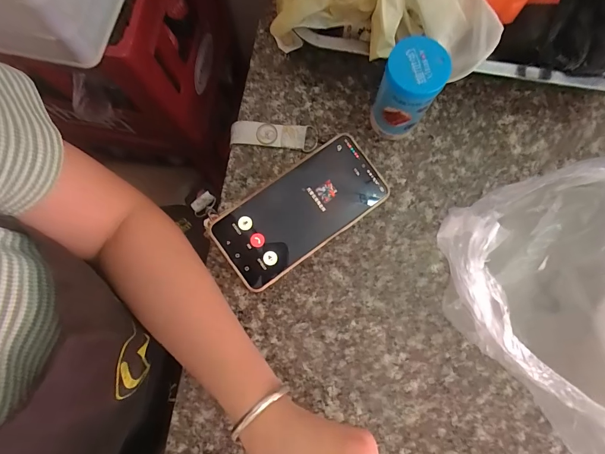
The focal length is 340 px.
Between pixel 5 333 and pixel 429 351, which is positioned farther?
pixel 429 351

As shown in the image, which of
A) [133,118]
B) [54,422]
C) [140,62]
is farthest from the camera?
[133,118]

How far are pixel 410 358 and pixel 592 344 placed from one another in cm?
14.3

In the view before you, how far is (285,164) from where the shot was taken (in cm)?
34.8

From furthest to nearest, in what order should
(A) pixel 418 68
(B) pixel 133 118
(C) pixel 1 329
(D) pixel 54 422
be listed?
1. (B) pixel 133 118
2. (A) pixel 418 68
3. (D) pixel 54 422
4. (C) pixel 1 329

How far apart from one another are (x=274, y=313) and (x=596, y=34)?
1.211 ft

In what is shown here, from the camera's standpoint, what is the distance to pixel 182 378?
12.28 inches

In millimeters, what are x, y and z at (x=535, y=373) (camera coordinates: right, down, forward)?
(116, 73, 170)

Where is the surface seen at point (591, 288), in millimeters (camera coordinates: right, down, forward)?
(168, 36, 198)

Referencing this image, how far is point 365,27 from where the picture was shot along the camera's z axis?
32.5 centimetres

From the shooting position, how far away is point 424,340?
31.6 centimetres

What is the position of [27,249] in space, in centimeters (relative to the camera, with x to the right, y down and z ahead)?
(-17.3, 1.4, 21.4)

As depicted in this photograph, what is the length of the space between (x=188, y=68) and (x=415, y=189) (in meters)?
0.410

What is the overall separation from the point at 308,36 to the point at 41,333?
316 mm

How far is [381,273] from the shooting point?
327 mm

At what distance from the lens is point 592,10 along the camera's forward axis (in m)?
0.286

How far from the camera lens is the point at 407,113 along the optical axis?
295 millimetres

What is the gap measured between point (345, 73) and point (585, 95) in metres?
0.248

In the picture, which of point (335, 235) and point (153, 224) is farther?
point (335, 235)

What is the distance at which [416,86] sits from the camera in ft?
0.866

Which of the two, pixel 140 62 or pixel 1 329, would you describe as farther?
pixel 140 62

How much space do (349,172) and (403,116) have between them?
0.070 metres

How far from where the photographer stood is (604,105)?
1.146ft
